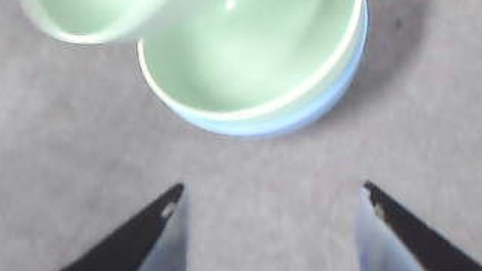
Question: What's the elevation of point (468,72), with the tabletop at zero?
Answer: Its height is 0.0 cm.

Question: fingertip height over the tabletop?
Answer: The drop is 25.4 cm.

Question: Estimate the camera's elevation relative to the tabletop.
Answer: It's 38.2 cm up.

